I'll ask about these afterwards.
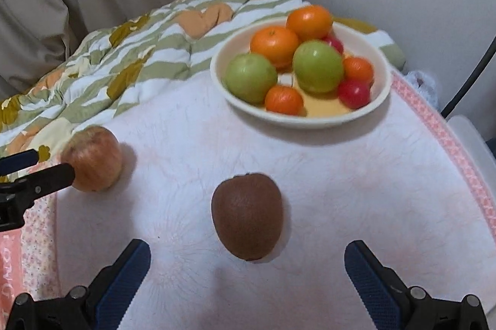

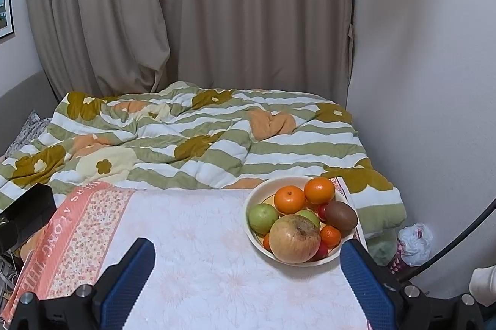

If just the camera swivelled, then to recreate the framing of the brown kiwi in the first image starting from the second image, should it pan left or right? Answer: right
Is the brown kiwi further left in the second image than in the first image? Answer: no
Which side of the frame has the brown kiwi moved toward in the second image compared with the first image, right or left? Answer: right
